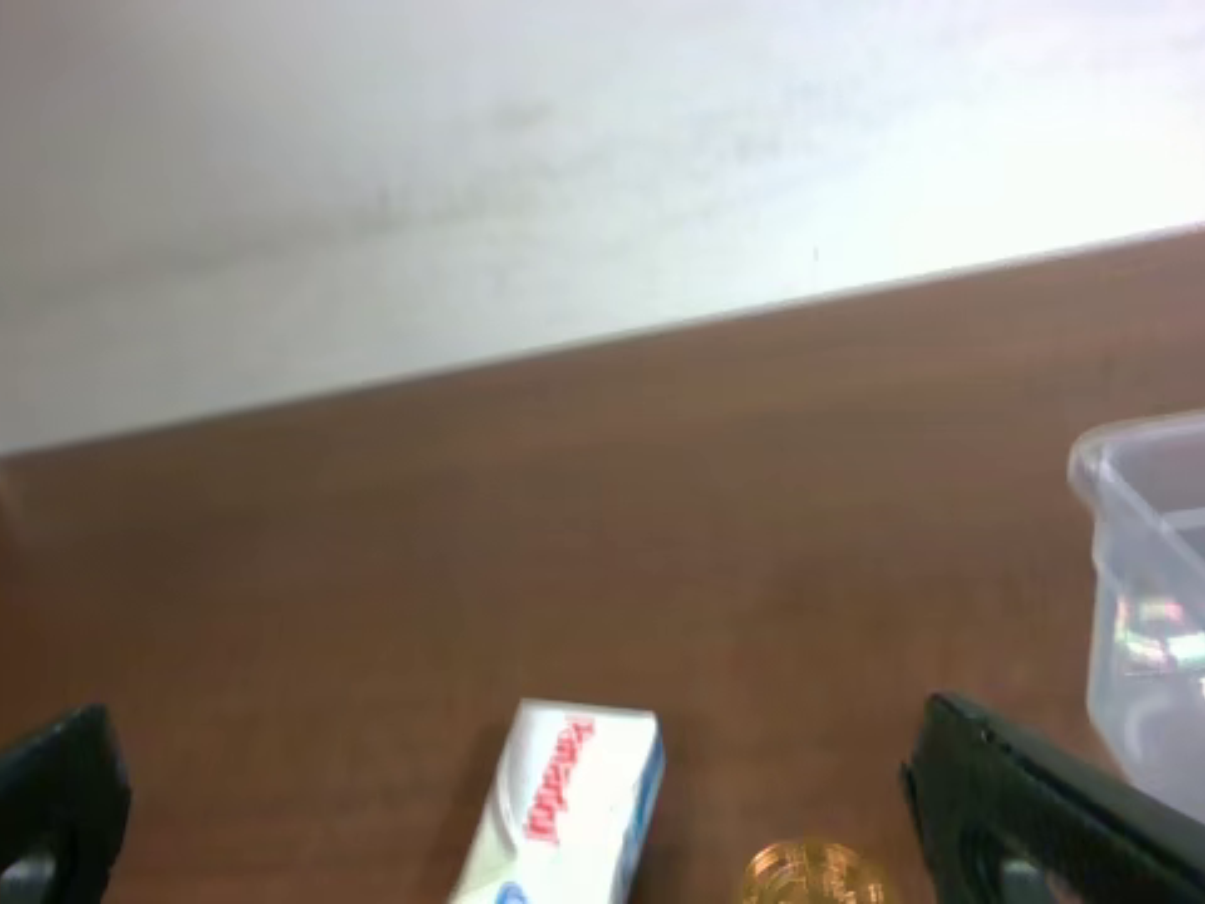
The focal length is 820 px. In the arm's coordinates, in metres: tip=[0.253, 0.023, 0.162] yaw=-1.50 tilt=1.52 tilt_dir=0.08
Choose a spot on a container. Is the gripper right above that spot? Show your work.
Container: at (1201, 485)
Where the gripper would land: below the image
Offset right in the image: about 0.180 m
Offset up in the image: about 0.131 m
Image right, in the arm's axes = (cos(yaw), sin(yaw)) = (cos(-1.50), sin(-1.50)) = (0.071, -0.997)
Image up, in the arm's axes = (-sin(yaw), cos(yaw)) = (0.997, 0.071)
Move = offset right * image right + offset up * image up = 0.180 * (0.071, -0.997) + 0.131 * (0.997, 0.071) = (0.143, -0.170) m
Target = tip + move = (0.253, 0.023) + (0.143, -0.170) = (0.396, -0.147) m
Distance to move = sqrt(0.143^2 + (-0.170)^2) = 0.222 m
Lined up (within 0.02 m)? 0.222 >= 0.02, so no
